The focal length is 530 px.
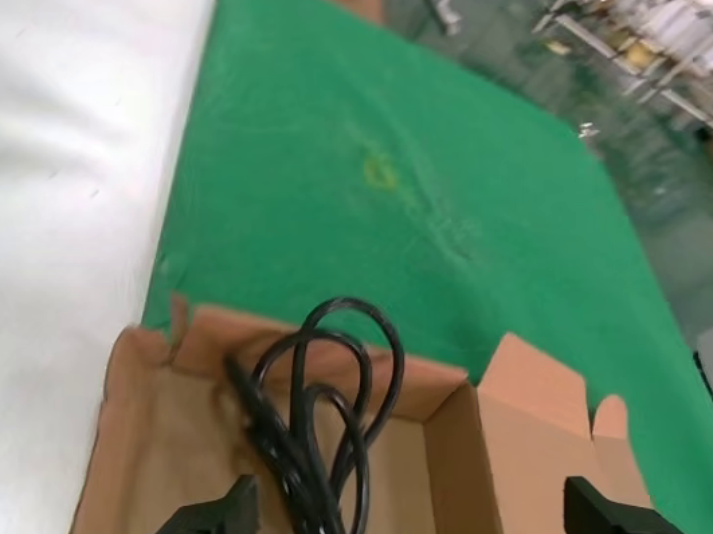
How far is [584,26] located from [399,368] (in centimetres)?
458.0

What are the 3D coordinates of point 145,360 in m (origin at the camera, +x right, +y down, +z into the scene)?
(-0.108, 0.048, 0.271)

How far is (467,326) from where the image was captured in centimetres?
43.1

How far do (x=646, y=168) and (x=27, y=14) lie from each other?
12.259ft

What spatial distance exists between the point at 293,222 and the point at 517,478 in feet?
0.784

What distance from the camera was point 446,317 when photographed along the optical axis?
0.425m

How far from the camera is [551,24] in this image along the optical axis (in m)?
4.202

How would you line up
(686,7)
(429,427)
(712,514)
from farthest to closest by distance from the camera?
(686,7), (712,514), (429,427)

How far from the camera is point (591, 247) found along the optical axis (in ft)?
2.057

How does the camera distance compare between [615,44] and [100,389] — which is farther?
[615,44]

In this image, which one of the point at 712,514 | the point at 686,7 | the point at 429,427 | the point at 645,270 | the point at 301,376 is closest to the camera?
the point at 301,376

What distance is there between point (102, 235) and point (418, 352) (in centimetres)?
22.8

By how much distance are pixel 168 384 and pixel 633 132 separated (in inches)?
162.05

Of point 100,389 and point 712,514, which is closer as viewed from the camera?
point 100,389

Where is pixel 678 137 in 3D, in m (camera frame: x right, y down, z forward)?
(2.589, -1.042, 4.141)

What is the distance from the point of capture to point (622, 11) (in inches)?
153.63

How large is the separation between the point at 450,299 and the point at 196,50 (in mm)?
318

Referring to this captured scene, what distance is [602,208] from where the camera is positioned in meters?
0.705

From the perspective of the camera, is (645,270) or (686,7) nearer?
(645,270)

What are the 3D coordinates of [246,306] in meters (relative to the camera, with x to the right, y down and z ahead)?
(-0.071, 0.026, 0.344)

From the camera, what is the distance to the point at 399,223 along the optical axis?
467 mm

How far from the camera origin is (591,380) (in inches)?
18.85

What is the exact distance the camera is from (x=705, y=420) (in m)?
0.524
